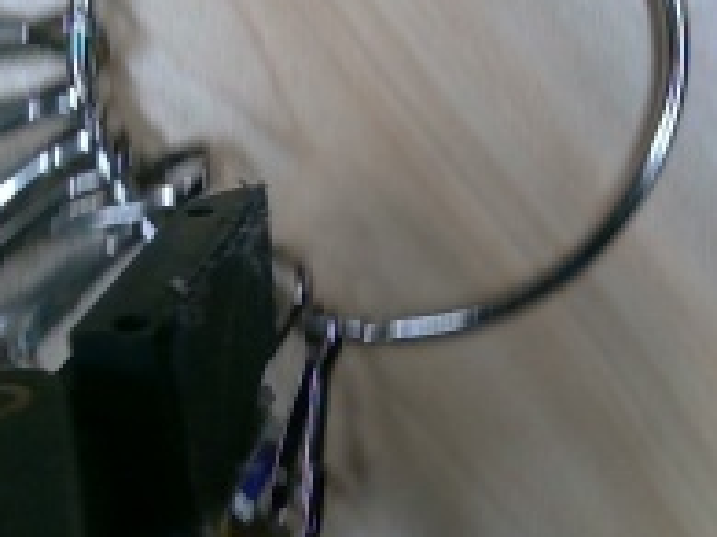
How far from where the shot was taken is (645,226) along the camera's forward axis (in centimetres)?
12.4

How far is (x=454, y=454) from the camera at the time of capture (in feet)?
0.439

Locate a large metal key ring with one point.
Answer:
(398, 53)

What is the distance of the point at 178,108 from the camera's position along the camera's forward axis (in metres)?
0.121

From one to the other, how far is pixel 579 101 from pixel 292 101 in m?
0.044

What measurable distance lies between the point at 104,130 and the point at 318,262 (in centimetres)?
3.7

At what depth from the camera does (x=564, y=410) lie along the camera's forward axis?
13.2 centimetres

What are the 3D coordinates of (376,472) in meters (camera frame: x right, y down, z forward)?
(0.003, 0.034, 0.135)

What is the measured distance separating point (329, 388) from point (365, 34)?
5.6cm

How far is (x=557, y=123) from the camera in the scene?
0.394 feet

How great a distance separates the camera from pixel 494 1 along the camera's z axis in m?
0.116

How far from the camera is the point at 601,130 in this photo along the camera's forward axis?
0.120 metres

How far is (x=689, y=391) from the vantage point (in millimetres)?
131

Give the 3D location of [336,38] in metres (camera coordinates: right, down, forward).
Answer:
(-0.003, -0.034, 0.118)

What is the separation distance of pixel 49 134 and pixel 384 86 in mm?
50
